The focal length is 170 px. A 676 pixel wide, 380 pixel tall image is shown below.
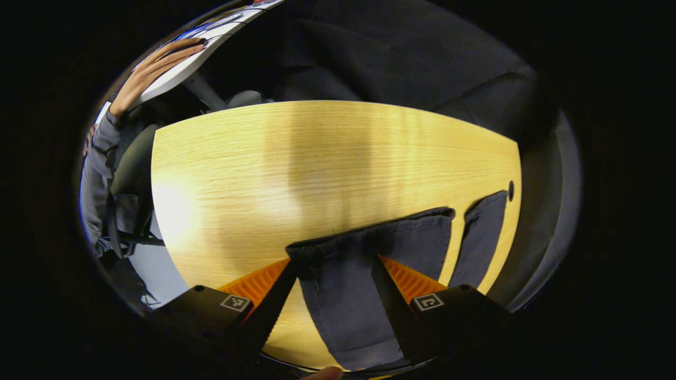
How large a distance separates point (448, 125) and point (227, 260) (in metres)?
0.293

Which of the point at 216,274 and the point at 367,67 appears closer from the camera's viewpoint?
the point at 216,274

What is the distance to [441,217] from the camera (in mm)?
161

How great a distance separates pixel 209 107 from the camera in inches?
19.63

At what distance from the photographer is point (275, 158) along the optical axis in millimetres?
120

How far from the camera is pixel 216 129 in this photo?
103 millimetres

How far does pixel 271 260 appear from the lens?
126mm

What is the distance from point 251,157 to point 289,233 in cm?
7.4

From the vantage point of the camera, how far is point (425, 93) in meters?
0.432

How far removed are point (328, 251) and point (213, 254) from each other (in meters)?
0.105

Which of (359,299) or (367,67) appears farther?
(367,67)

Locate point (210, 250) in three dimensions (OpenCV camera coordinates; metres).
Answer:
(-0.112, 0.058, 0.110)

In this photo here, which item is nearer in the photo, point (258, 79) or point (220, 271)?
point (220, 271)

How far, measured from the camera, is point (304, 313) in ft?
0.464

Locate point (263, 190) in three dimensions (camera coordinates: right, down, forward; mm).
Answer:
(-56, -2, 119)

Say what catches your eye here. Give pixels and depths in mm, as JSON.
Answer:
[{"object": "light wooden table", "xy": [296, 169], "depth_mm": 125}]

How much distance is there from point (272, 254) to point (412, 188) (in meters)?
0.145

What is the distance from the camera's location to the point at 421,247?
159 millimetres
